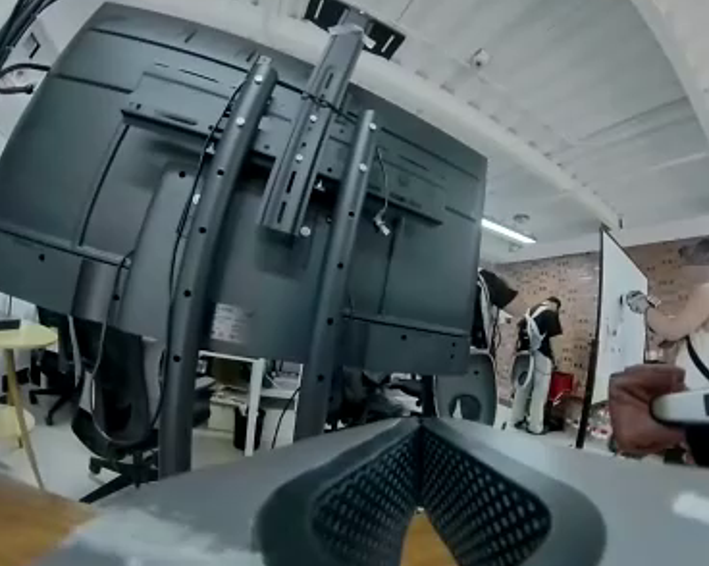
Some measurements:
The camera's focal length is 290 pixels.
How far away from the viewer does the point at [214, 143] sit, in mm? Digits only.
451

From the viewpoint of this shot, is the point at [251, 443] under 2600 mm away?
yes

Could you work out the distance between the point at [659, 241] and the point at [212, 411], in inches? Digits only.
186.3

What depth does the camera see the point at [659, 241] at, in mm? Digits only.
2193

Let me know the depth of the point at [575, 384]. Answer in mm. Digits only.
2851

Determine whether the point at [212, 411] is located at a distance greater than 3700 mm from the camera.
no

